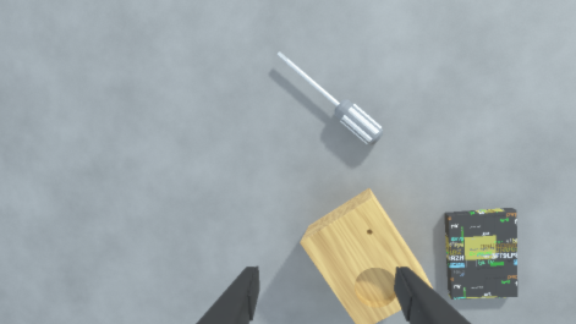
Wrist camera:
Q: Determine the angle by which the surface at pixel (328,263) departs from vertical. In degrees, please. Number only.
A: 90
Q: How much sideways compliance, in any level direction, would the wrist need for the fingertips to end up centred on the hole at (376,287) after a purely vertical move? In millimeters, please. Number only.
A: 53
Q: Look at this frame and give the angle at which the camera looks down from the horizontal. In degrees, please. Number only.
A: 78
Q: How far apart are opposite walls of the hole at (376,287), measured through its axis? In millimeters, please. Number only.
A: 34
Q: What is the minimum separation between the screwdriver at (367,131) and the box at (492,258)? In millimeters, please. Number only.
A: 89
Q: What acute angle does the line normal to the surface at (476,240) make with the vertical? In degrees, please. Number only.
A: 0
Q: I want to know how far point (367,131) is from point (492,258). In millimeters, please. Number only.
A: 156
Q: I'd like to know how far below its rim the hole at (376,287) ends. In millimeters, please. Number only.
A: 10
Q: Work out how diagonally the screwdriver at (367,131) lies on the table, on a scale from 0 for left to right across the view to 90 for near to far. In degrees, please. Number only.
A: 40
